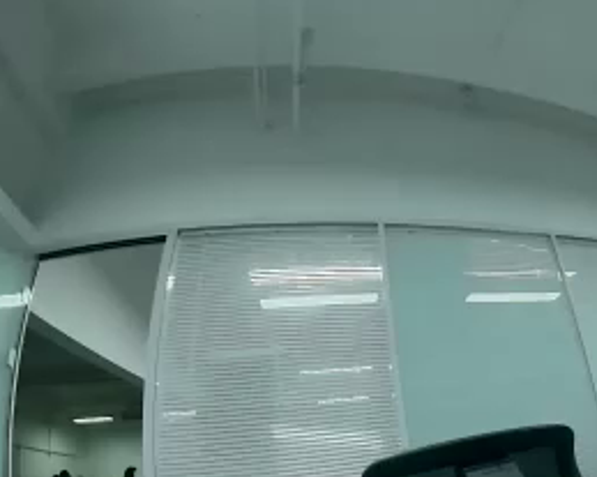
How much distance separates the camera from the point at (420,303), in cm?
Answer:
168.9 cm
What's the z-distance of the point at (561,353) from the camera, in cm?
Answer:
140.0 cm
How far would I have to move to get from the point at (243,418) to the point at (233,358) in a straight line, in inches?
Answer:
11.1 in
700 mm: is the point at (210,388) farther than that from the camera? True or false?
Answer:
true
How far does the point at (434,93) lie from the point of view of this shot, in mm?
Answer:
2637 mm
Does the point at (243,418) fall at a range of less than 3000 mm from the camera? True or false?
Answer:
true
